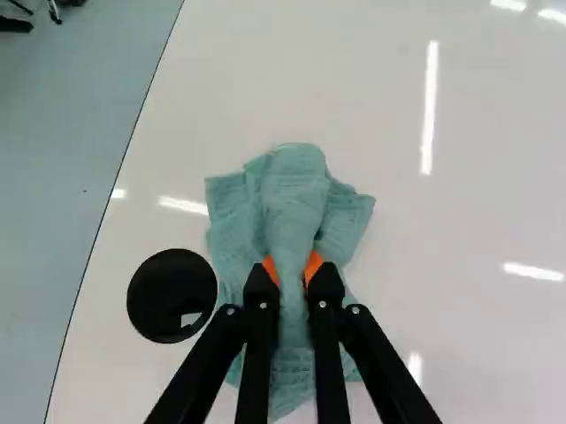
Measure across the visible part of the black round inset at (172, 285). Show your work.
Physical size ≈ 8.9 cm
Edges: (172, 249), (172, 343)
Size in the image = 343 - 249 = 94 px
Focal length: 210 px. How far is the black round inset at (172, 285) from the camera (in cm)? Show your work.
Distance = focal length * physical size / size in the image = 210 * 8.9 / 94 = 19.9 cm
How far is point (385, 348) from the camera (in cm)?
10.1
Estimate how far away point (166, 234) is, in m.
0.221
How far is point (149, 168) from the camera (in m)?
0.238
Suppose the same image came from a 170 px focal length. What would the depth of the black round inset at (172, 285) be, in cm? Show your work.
Distance = focal length * physical size / size in the image = 170 * 8.9 / 94 = 16.1 cm
